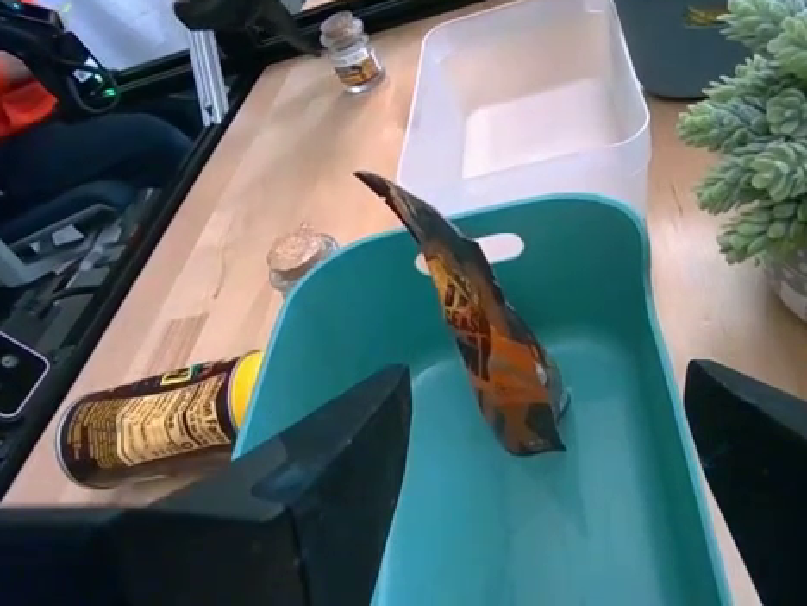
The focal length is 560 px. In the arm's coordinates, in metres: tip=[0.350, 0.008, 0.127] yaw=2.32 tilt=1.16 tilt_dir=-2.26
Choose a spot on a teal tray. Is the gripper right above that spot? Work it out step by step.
Teal tray: pixel (575, 527)
Spot straight below the gripper: (619, 589)
Offset right in the picture ~ -0.013 m
Offset up in the picture ~ 0.023 m
Picture right, in the arm's axes = (cos(yaw), sin(yaw)) = (cos(2.32), sin(2.32)) = (-0.681, 0.732)
Picture up, in the arm's axes = (-sin(yaw), cos(yaw)) = (-0.732, -0.681)
Move = offset right * picture right + offset up * picture up = -0.013 * (-0.681, 0.732) + 0.023 * (-0.732, -0.681) = (-0.008, -0.025) m
New position = tip + move = (0.350, 0.008) + (-0.008, -0.025) = (0.342, -0.017) m
Length of the move = sqrt((-0.008)**2 + (-0.025)**2) = 0.026 m
Lined up (within 0.02 m)? 0.026 >= 0.02, so no
